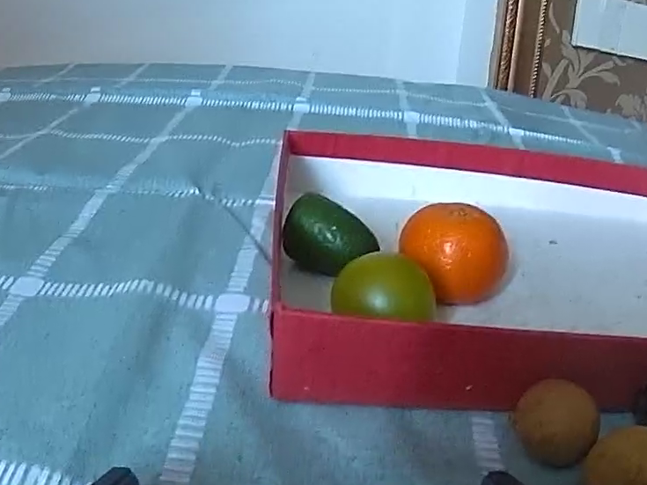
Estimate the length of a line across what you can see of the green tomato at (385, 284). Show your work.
Physical span ≈ 3.3 cm
Endpoints: (334, 280), (432, 289)
Span in pixels = √((432 - 334)² + (289 - 280)²) = 98 px
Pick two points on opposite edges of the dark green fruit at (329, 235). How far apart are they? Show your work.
Physical span ≈ 2.9 cm
Endpoints: (308, 270), (346, 210)
Span in pixels = √((346 - 308)² + (270 - 210)²) = 71 px
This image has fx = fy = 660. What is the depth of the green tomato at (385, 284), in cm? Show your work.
Distance = focal length · physical span / span in pixels = 660 · 3.3 / 98 = 22.2 cm
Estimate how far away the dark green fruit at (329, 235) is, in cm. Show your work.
Distance = focal length · physical span / span in pixels = 660 · 2.9 / 71 = 27.0 cm
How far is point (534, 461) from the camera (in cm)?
18.9
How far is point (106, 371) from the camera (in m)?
0.213
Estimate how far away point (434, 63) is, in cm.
92.3
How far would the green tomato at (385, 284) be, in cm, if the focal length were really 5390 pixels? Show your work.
Distance = focal length · physical span / span in pixels = 5390 · 3.3 / 98 = 181.5 cm
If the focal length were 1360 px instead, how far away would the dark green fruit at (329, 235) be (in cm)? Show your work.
Distance = focal length · physical span / span in pixels = 1360 · 2.9 / 71 = 55.5 cm
